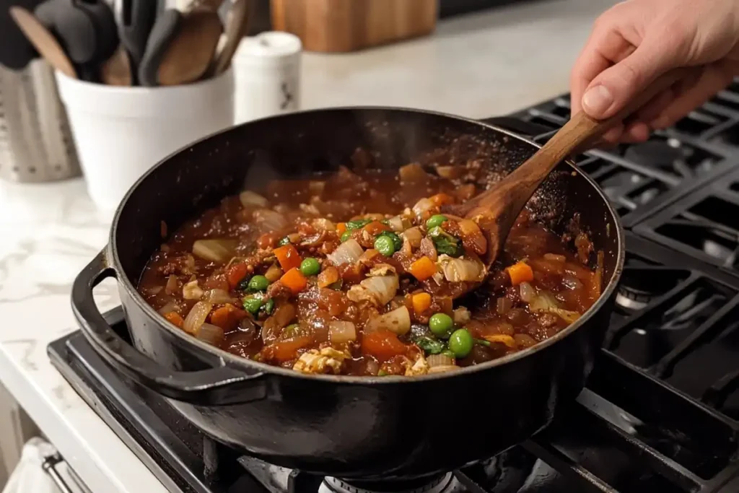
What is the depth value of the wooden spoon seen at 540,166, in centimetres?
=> Around 67.3 centimetres.
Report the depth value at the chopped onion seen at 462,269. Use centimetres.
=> Around 65.7 centimetres.
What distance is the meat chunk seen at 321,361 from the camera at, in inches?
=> Around 22.6 inches.
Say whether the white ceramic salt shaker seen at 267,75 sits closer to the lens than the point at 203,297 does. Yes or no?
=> No.
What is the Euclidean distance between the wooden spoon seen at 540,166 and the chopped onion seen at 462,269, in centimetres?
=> Around 7.7 centimetres.
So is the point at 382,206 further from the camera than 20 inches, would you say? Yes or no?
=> Yes.
